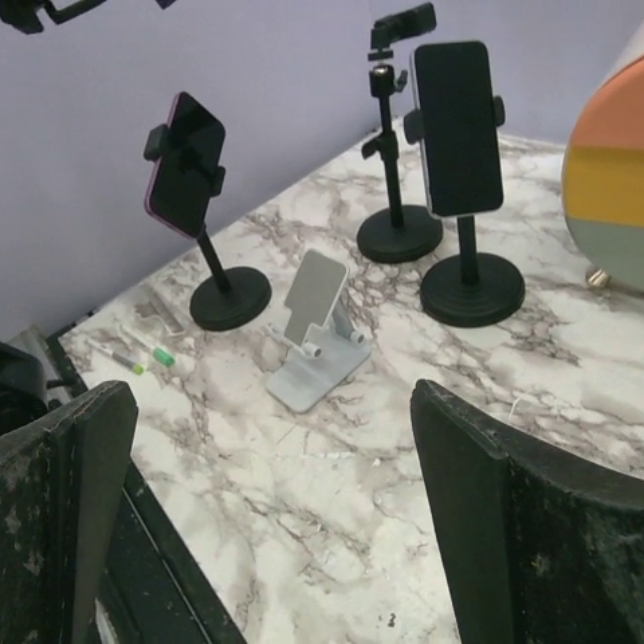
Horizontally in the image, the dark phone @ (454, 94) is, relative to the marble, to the right.
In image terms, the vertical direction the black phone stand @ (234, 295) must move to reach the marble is down.
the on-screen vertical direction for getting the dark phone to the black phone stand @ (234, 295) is down
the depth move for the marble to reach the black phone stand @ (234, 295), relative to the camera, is farther
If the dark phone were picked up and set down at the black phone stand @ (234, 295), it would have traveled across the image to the left.
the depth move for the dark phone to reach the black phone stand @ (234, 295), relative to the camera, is farther
